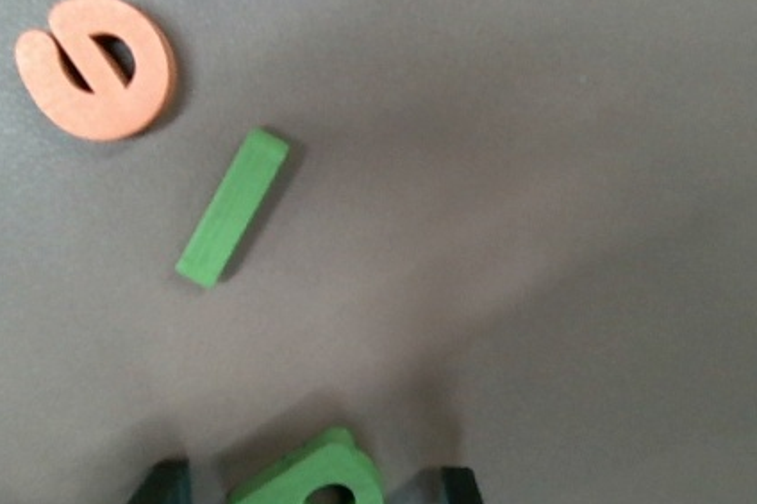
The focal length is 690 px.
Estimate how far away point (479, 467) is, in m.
0.157
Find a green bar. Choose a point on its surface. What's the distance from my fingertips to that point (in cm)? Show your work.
Where the fingertips would meet: pixel (319, 501), depth ≈ 16.4 cm
Green bar: pixel (259, 158), depth ≈ 13.1 cm
Forward = object depth - fingertip depth = 13.1 - 16.4 = -3.3 cm
Right of the fingertips ≈ -0.9 cm
Down from the fingertips ≈ -7.7 cm
Distance = sqrt(forward^2 + right^2 + down^2) = sqrt((-3.3)^2 + (-0.9)^2 + (-7.7)^2) = 8.4 cm
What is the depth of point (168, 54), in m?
0.128
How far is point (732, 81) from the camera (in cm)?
14.0
